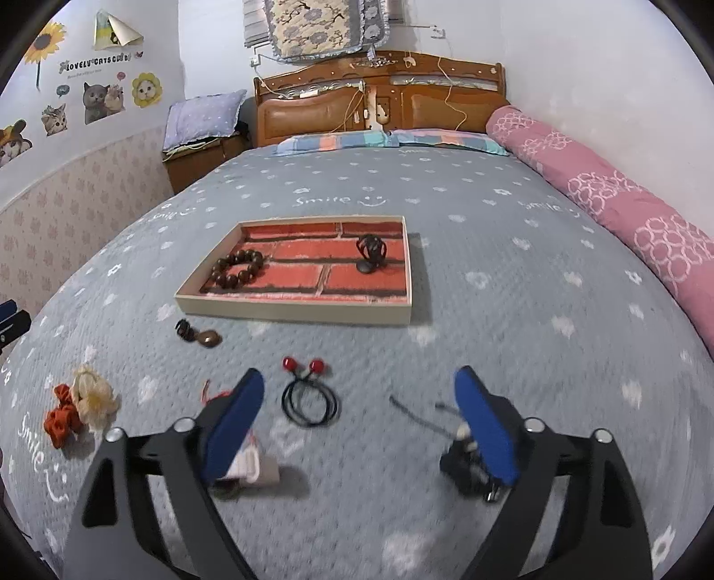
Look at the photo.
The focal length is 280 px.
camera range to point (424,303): 346 millimeters.
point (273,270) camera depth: 425 millimeters.
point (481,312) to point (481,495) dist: 221 millimeters.
